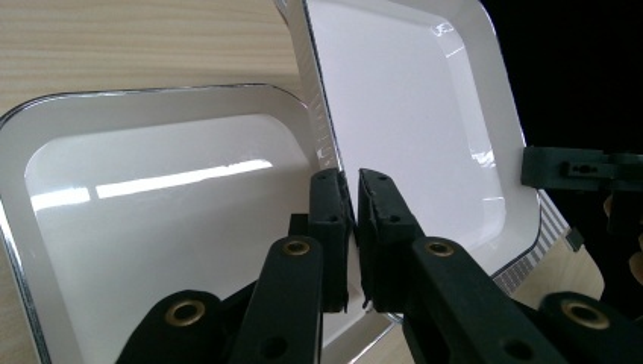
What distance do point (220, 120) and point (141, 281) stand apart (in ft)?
0.33

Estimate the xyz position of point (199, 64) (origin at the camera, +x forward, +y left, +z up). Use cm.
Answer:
(21.5, 7.9, 7.7)

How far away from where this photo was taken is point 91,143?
0.15m

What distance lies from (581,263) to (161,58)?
474mm

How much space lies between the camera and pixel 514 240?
0.19 m

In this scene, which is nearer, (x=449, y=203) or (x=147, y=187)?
(x=147, y=187)

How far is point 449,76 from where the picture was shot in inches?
8.12

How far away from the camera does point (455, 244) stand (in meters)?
0.07

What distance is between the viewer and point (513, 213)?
7.98 inches

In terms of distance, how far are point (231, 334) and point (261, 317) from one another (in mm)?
15

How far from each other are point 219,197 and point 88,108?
0.07 meters

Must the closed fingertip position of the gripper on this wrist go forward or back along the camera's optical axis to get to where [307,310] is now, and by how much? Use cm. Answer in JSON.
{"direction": "back", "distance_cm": 6.0}

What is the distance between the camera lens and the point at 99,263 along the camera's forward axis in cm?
12.9

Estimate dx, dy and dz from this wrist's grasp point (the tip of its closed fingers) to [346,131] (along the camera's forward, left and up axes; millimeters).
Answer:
(39, -2, 30)

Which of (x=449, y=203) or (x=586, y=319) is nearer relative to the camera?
(x=586, y=319)

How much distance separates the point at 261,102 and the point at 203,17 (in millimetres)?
90

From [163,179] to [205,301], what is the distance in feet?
0.39

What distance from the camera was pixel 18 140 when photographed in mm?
124

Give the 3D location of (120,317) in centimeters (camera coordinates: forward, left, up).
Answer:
(12.4, 7.6, -5.2)

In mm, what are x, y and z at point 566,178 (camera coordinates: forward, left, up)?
(185, -140, 2)

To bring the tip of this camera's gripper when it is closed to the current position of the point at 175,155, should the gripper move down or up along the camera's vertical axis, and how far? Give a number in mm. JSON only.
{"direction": "up", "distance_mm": 20}

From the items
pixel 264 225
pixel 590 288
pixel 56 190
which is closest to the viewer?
pixel 56 190

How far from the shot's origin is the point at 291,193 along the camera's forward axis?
199 mm

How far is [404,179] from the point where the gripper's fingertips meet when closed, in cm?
6.4

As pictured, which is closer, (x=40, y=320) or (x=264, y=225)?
(x=40, y=320)

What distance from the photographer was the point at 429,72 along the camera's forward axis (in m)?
0.20

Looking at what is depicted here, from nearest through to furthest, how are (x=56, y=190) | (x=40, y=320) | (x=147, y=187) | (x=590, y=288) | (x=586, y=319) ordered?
1. (x=586, y=319)
2. (x=40, y=320)
3. (x=56, y=190)
4. (x=147, y=187)
5. (x=590, y=288)
